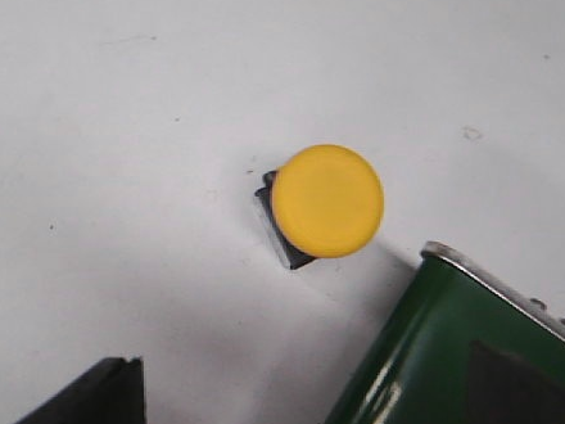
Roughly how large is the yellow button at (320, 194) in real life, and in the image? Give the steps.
True span ≈ 3.8 cm
Edge pixels: (288, 162), (367, 241)
Span in the image = √((367 − 288)² + (241 − 162)²) = 112 px
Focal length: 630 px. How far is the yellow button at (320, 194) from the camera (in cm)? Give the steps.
Depth = focal length × true span / span in the image = 630 × 3.8 / 112 = 21.4 cm
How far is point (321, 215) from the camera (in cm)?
20.9
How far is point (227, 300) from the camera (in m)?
0.277
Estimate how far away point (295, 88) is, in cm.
28.8
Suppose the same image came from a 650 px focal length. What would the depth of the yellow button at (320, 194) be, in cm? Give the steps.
Depth = focal length × true span / span in the image = 650 × 3.8 / 112 = 22.1 cm
